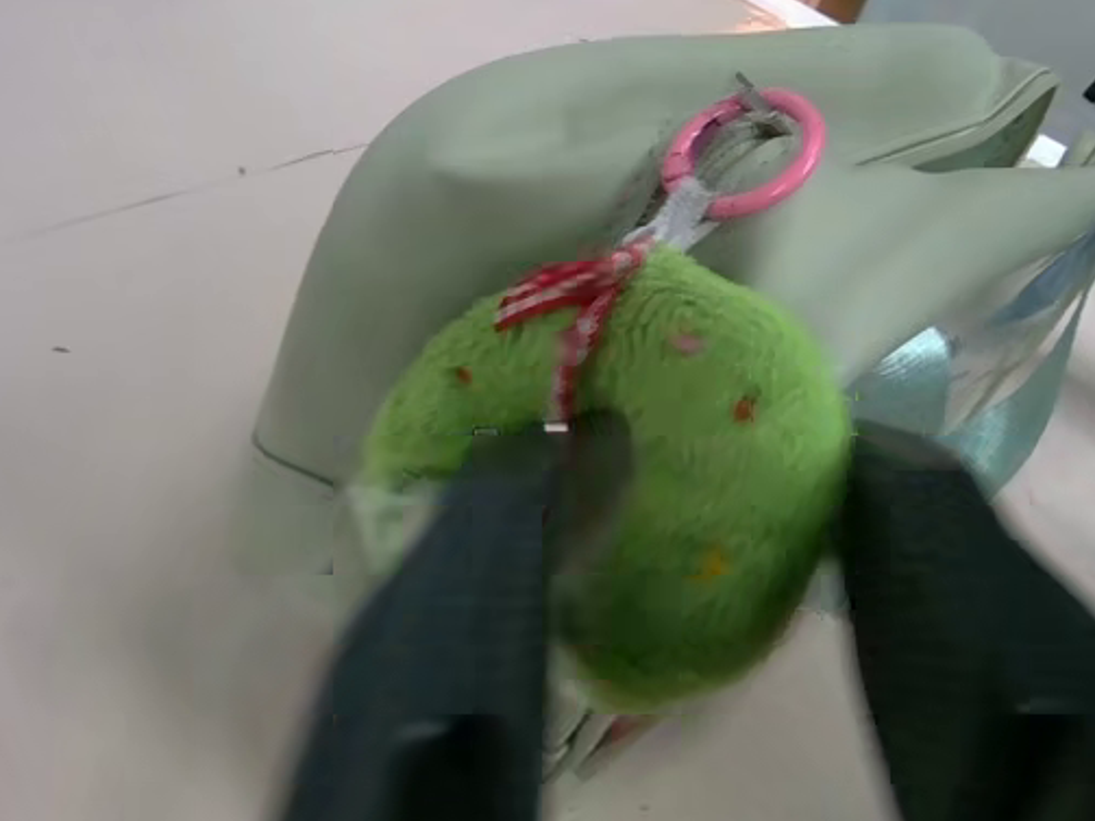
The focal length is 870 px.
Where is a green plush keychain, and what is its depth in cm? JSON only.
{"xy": [726, 390], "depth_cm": 9.0}
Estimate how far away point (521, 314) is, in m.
0.103
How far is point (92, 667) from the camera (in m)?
0.187
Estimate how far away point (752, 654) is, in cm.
9.5
